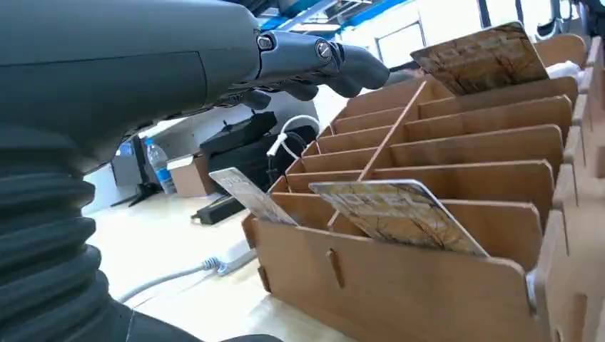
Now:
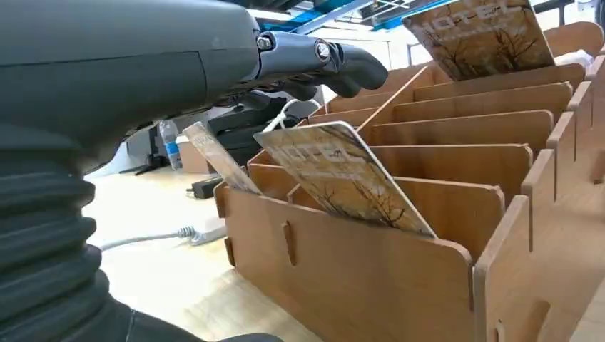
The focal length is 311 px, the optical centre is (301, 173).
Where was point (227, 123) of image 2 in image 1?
[220, 145]
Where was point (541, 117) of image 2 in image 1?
[550, 132]
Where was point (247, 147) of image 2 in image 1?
[243, 165]
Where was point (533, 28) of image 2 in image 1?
[530, 53]
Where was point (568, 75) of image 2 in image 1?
[562, 88]
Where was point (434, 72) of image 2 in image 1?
[432, 85]
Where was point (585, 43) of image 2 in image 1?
[569, 54]
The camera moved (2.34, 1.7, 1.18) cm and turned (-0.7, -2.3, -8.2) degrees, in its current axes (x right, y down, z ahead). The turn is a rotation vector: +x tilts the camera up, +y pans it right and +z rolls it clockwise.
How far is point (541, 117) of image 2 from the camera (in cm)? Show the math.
Same point in image 1: (550, 132)
Lens distortion: small
With the camera's turn undone = (550, 132) rotated by (0.7, 2.3, 8.2) degrees = (575, 165)
Shift in y = 165 − 117 = 48 px
Pixels from centre = 165 − 173 = -8 px
Depth = (focal length × move down − pixels from centre × move ahead) ÷ shift = (311 × 1.7 − (-8) × 1.18) ÷ 48 = (528.7 − (-9.44)) ÷ 48 = 538.14 ÷ 48 = 11.2 cm
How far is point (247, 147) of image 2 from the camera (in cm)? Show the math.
Same point in image 1: (243, 165)
Lens distortion: small
With the camera's turn undone = (243, 165) rotated by (0.7, 2.3, 8.2) degrees = (258, 154)
Shift in x = 258 − 247 = 11 px
Pixels from centre = 258 − 301 = -43 px
Depth = (focal length × move right − pixels from centre × move ahead) ÷ shift = (311 × 2.34 − (-43) × 1.18) ÷ 11 = (727.74 − (-50.74)) ÷ 11 = 778.48 ÷ 11 = 70.8 cm
